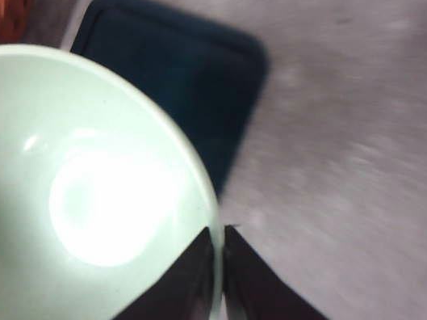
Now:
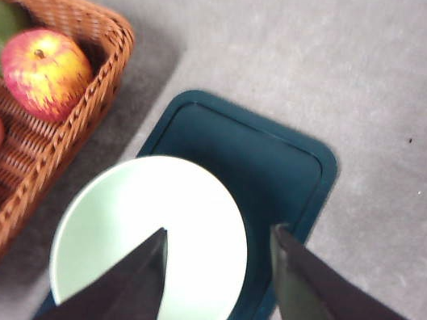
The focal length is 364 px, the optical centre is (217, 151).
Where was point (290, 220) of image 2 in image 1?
[223, 120]
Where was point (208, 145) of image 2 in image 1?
[135, 53]
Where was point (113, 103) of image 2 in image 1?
[28, 17]
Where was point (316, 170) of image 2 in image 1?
[246, 66]
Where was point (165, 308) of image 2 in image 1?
[108, 216]
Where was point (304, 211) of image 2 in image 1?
[236, 110]
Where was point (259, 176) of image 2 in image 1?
[189, 80]
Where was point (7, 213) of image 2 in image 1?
out of view
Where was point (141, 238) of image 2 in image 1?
[79, 156]
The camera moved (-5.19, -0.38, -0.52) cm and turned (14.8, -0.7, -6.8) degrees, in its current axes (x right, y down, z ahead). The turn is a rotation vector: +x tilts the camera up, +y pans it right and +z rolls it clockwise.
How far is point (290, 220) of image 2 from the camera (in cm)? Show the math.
In image 1: (223, 120)
Lens distortion: small
Without the rotation = (223, 120) rotated by (-14.8, 0.7, 6.8) degrees = (226, 216)
Parallax in x = 226 - 290 = -64 px
Pixels from centre = 226 - 217 = 9 px
Depth = (focal length * move right - pixels from centre * move ahead) / parallax = (364 * (-5.19) - 9 * (-0.52)) / (-64) = (-1889.16 - (-4.68)) / (-64) = -1884.48 / (-64) = 29.4 cm
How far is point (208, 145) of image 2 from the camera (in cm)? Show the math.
In image 1: (135, 53)
Lens distortion: small
Without the rotation = (135, 53) rotated by (-14.8, 0.7, 6.8) degrees = (149, 141)
Parallax in x = 149 - 208 = -59 px
Pixels from centre = 149 - 217 = -68 px
Depth = (focal length * move right - pixels from centre * move ahead) / parallax = (364 * (-5.19) - (-68) * (-0.52)) / (-59) = (-1889.16 - 35.36) / (-59) = -1924.52 / (-59) = 32.6 cm
